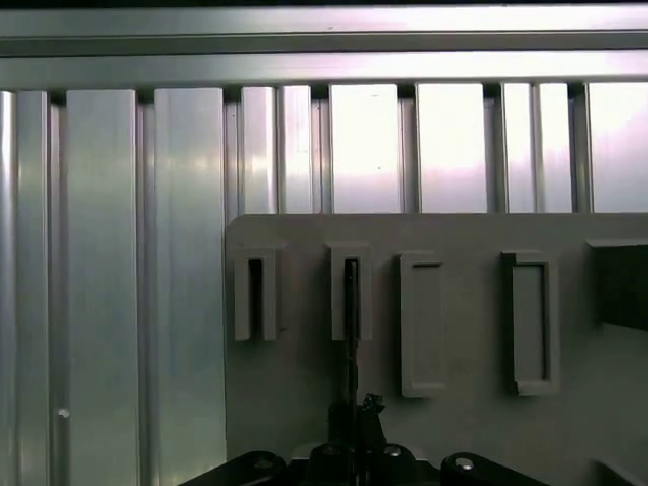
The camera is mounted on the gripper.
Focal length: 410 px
depth to the point at (398, 298) (cm) = 17.4
the ram at (351, 336) depth (from camera) (cm) = 15.5
real distance the ram at (351, 336) to the point at (316, 112) (cm) = 10.1
distance camera to the point at (207, 400) (cm) = 17.7
